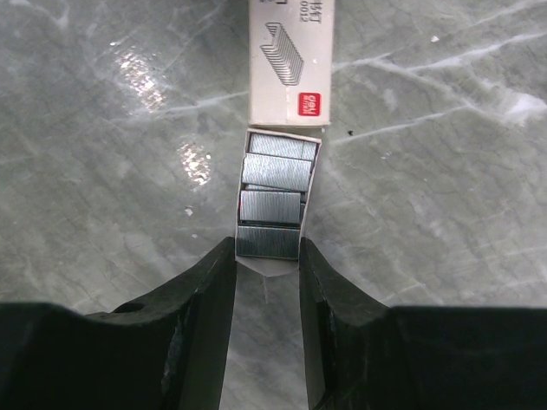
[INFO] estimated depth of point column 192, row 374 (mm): 73
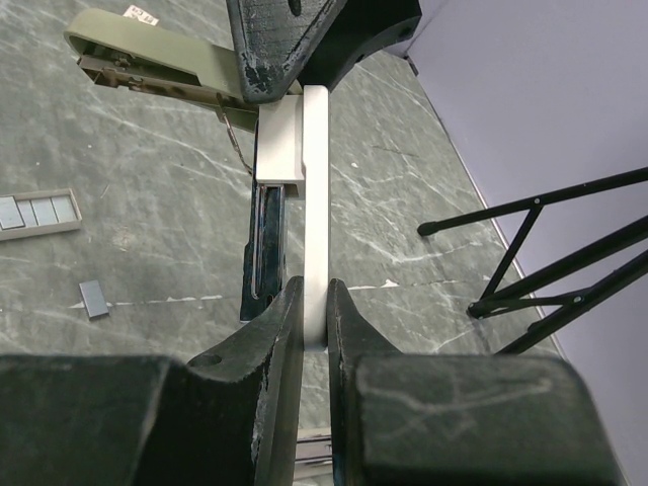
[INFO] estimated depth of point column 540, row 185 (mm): 648
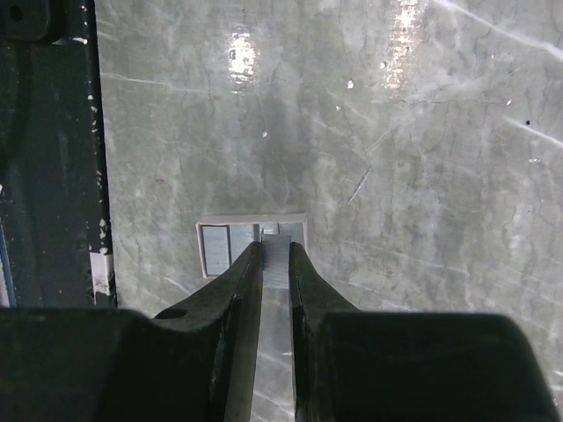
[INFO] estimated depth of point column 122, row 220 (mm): 185
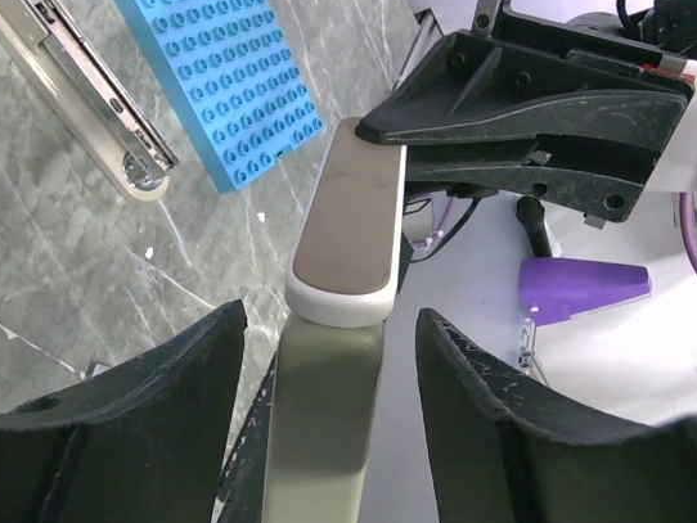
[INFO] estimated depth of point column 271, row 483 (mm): 138
